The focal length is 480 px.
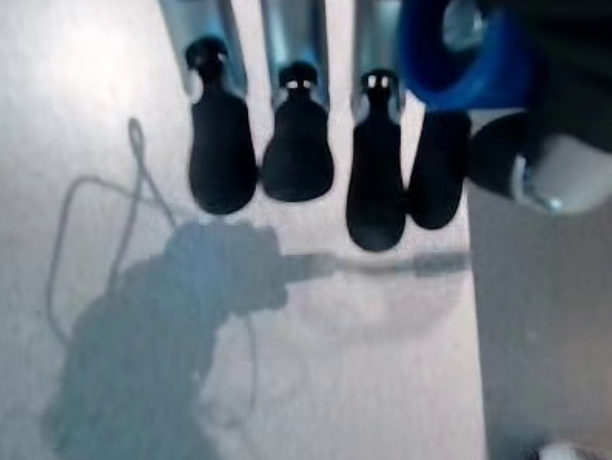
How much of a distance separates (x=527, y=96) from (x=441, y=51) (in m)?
0.018

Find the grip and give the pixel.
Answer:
(464, 53)

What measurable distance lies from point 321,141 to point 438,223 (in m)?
0.036

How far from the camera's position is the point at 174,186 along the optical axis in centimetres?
40.0

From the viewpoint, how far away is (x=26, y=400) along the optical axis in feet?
1.200

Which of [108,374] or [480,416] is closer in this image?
[108,374]

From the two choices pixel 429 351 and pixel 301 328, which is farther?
pixel 429 351

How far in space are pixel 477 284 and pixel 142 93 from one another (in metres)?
0.366

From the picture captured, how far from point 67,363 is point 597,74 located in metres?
0.396

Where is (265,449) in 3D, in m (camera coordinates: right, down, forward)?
(-0.035, 0.193, 0.423)

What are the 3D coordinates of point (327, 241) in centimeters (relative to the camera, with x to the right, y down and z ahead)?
(2.0, 1.0, 44.5)

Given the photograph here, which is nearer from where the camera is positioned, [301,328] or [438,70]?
[438,70]

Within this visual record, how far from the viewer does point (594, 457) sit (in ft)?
1.548

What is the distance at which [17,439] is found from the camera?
363mm

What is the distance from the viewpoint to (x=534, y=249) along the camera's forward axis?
0.531 metres

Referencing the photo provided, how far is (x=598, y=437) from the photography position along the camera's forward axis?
56.2cm

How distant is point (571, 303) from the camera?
0.548 metres

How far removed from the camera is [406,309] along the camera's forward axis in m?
0.473
